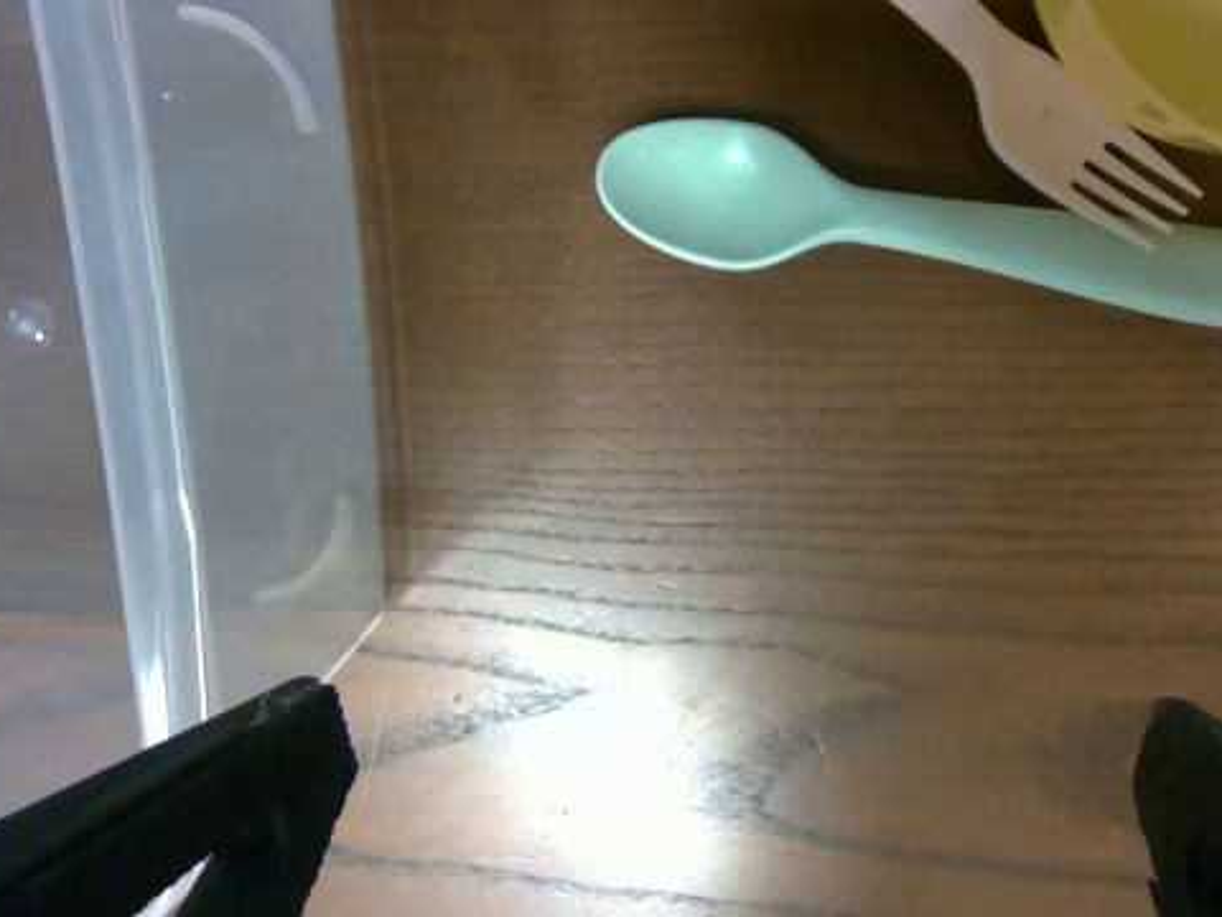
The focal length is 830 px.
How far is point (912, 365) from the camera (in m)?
0.205
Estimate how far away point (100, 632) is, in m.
0.223
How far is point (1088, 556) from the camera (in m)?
0.213
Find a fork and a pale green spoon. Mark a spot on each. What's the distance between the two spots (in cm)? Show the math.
Fork: pixel (1057, 138), depth ≈ 18.9 cm
Pale green spoon: pixel (719, 192), depth ≈ 19.0 cm
Difference in the image plane ≈ 7.9 cm
Depth difference = 19.0 − 18.9 = 0.1 cm
Distance = √(difference in the image plane² + depth difference²) = √(7.9² + 0.1²) = 7.9 cm
